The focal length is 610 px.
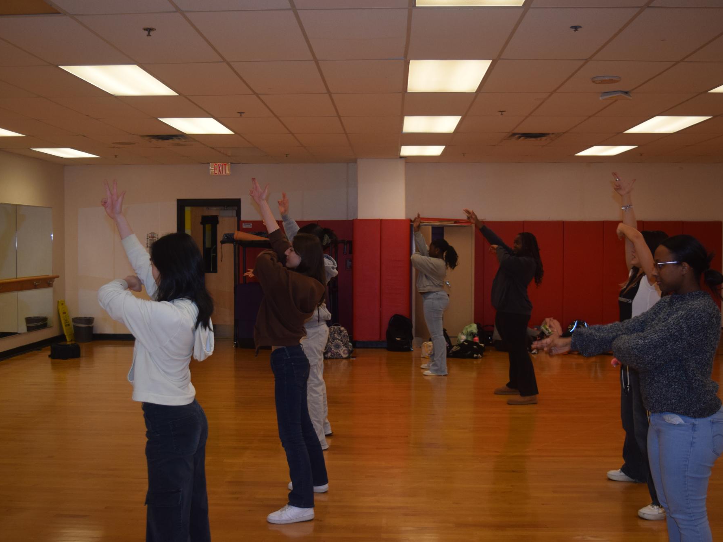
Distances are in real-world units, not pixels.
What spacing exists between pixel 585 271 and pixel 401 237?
3297 mm

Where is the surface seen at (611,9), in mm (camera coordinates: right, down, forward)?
(1552, -1625, 3803)

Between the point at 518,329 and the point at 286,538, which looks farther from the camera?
the point at 518,329

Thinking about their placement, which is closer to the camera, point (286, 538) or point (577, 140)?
point (286, 538)

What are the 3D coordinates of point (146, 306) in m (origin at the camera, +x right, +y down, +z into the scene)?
(-0.84, 0.14, 2.35)

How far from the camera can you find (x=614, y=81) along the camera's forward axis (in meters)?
5.34

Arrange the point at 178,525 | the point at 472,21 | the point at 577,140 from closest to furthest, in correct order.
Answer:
the point at 178,525 < the point at 472,21 < the point at 577,140

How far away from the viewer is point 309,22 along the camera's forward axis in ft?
13.1

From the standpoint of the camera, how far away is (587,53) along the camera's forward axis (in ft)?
15.2

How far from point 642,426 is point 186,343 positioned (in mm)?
2607

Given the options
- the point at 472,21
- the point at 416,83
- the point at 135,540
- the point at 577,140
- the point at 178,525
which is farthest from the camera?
the point at 577,140

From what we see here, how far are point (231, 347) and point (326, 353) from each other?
1.87m

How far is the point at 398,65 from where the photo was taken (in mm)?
4939

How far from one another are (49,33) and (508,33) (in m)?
3.20

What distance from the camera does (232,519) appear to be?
3548mm

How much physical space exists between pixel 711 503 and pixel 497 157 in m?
6.93

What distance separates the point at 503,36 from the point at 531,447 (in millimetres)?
3197

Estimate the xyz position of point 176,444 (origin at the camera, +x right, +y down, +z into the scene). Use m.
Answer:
(-0.75, 0.70, 2.43)

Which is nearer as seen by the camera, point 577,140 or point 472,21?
point 472,21

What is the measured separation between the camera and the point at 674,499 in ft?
7.89

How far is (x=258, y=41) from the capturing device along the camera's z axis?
4369 mm

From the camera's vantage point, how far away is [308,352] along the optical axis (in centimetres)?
412

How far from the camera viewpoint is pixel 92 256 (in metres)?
10.8
